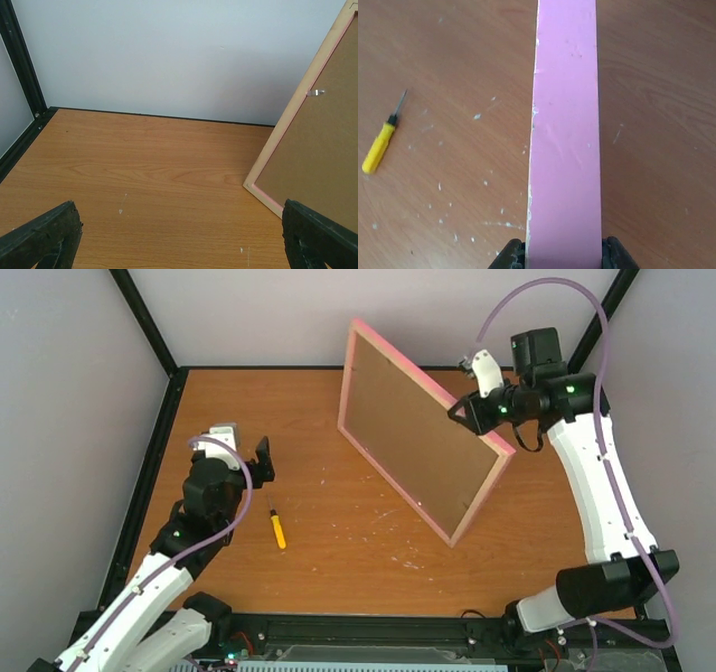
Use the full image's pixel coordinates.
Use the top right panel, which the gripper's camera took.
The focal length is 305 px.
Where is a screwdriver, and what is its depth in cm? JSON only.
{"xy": [380, 145], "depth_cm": 47.8}
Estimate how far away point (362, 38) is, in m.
0.579
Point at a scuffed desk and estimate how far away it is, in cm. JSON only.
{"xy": [697, 155], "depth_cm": 40.0}
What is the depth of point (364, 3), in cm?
60.9
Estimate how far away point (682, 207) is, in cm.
38.3
